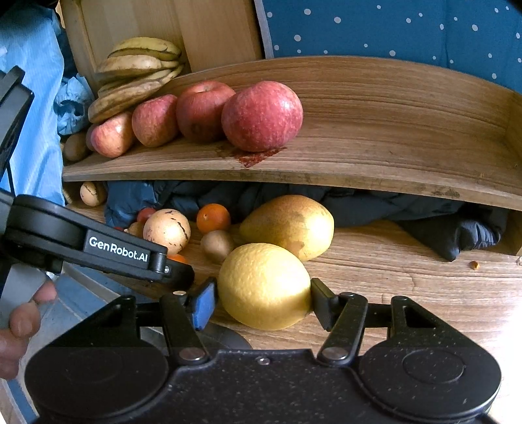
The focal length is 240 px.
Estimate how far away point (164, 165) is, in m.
0.23
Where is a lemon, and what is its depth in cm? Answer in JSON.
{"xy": [263, 284], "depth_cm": 11.9}
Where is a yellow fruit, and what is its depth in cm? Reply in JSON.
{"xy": [294, 222], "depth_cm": 17.0}
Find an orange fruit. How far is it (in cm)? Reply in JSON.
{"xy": [212, 217], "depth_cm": 22.1}
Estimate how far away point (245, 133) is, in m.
0.18
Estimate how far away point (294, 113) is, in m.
0.18
